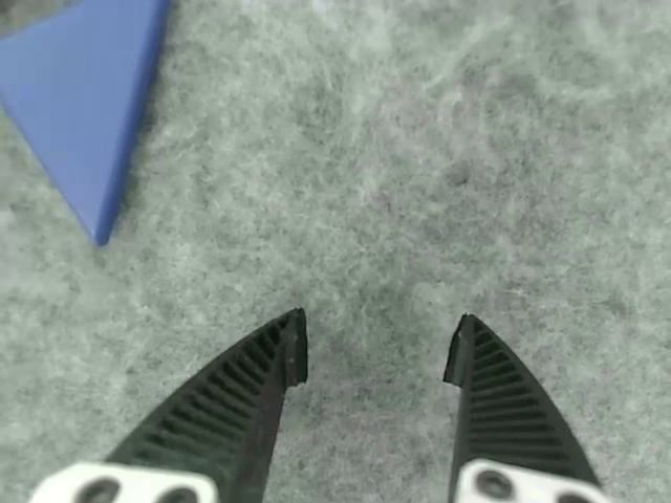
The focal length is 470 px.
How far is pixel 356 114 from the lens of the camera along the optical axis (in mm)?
127

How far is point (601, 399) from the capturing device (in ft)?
0.482

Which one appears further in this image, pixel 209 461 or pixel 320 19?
pixel 320 19

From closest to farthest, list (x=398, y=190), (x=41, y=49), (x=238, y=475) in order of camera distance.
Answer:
(x=238, y=475)
(x=41, y=49)
(x=398, y=190)

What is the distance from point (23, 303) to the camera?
0.118m

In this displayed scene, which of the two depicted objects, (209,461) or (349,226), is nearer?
(209,461)

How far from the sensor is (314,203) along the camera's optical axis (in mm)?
127

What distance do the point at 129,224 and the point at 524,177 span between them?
108mm

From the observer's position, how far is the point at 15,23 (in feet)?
0.366

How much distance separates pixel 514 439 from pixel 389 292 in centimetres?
5.5

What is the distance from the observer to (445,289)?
0.135 meters

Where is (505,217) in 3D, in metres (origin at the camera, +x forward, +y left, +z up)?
(0.136, -0.050, 0.008)

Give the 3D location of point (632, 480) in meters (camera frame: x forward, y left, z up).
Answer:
(0.151, -0.097, -0.075)

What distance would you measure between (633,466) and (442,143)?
0.120 m

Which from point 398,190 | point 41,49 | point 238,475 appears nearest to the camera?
point 238,475

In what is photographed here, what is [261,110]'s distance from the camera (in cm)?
12.3

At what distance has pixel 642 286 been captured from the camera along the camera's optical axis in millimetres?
146

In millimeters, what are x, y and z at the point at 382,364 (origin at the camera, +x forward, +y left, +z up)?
(134, -15, -33)

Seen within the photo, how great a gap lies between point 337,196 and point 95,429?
8.7 centimetres

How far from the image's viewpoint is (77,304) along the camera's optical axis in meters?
0.120

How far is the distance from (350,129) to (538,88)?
0.055m
